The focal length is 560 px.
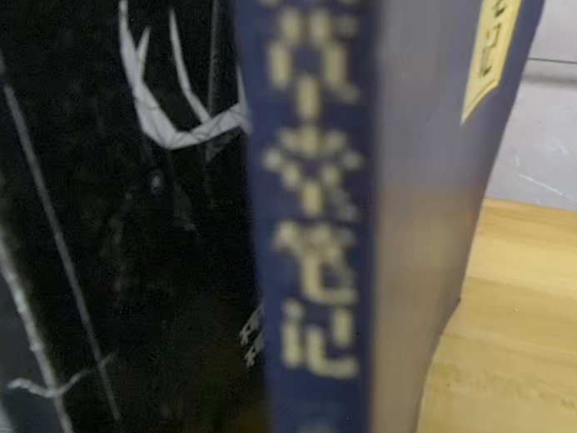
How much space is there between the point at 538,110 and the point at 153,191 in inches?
13.79

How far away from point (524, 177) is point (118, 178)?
37.5 cm

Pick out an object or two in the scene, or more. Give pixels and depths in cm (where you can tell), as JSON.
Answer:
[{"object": "black book", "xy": [43, 85], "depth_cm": 7.2}, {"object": "navy book", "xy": [321, 172]}]

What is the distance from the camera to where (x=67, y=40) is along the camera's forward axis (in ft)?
0.244

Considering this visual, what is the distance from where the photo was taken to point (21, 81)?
0.069 m

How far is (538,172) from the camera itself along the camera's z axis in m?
0.397

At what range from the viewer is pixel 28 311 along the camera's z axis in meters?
0.077

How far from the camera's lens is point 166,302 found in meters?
0.102

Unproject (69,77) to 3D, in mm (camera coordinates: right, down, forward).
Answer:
(-29, -18, 76)

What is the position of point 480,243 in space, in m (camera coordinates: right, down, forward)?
(0.076, 0.009, 0.216)

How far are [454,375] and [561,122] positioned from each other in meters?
0.274

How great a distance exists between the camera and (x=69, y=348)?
84mm

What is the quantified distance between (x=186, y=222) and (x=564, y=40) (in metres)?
0.335

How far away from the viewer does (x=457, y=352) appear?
0.172 meters

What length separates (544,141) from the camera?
0.384 metres
